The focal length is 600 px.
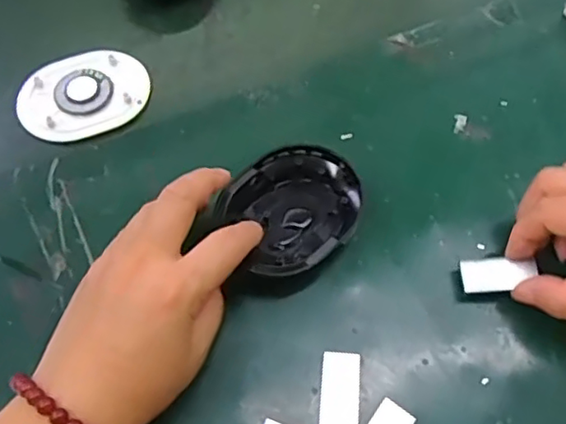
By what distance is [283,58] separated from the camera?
17.20 inches

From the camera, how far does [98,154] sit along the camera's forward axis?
388 millimetres

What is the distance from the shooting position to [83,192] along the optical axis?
1.237ft

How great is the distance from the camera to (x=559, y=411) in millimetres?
318

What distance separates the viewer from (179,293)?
28.0cm

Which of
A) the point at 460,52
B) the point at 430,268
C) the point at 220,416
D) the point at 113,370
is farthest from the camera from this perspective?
the point at 460,52

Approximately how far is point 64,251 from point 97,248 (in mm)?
20

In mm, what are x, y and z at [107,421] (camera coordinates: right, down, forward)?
(-77, 92, 263)

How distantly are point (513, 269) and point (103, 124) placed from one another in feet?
0.914

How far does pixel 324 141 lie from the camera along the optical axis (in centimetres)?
40.0

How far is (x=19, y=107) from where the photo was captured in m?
0.411

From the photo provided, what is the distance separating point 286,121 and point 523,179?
158 mm

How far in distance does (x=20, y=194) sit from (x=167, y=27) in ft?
0.568

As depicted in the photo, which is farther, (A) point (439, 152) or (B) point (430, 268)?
(A) point (439, 152)

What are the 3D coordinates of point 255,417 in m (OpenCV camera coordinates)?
(-0.014, 0.107, 0.311)

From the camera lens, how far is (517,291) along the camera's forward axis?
13.09 inches

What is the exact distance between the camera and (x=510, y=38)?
1.453 ft

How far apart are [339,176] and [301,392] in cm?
13.2

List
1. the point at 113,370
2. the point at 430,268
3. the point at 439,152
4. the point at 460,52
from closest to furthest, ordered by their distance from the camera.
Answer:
the point at 113,370, the point at 430,268, the point at 439,152, the point at 460,52

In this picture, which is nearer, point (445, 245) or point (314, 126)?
point (445, 245)

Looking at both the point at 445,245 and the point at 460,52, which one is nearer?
the point at 445,245

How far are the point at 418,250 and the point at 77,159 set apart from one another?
0.224 m

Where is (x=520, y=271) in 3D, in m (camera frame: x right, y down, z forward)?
(0.136, 0.034, 0.342)
